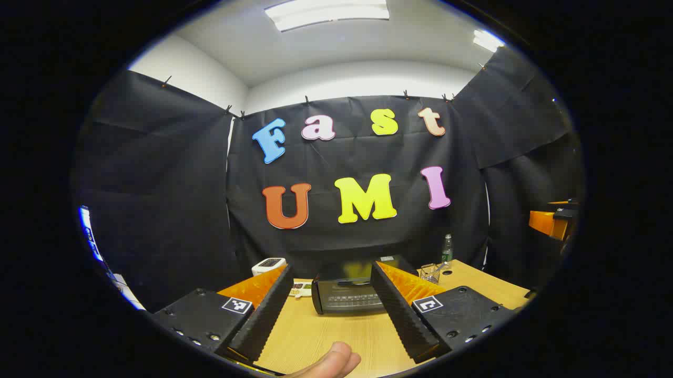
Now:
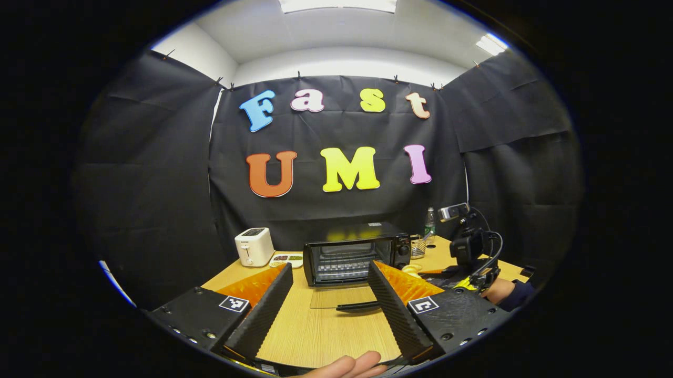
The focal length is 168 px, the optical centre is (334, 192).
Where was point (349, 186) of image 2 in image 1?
[365, 216]
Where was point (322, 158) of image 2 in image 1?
[336, 189]
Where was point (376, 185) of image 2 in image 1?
[393, 213]
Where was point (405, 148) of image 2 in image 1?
[422, 171]
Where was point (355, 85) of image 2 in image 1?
[365, 107]
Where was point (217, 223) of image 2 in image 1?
[238, 253]
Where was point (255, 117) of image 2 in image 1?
[268, 148]
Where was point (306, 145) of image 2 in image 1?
[319, 176]
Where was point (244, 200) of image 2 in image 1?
[262, 231]
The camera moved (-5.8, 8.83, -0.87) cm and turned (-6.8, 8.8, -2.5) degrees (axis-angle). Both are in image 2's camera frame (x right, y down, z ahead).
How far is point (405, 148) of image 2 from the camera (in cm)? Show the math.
Match in image 1: (422, 171)
Lens distortion: too large to triangulate
Depth ≈ 99.2 cm
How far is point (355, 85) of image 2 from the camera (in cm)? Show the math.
Match in image 1: (365, 107)
Lens distortion: too large to triangulate
Depth ≈ 101.3 cm
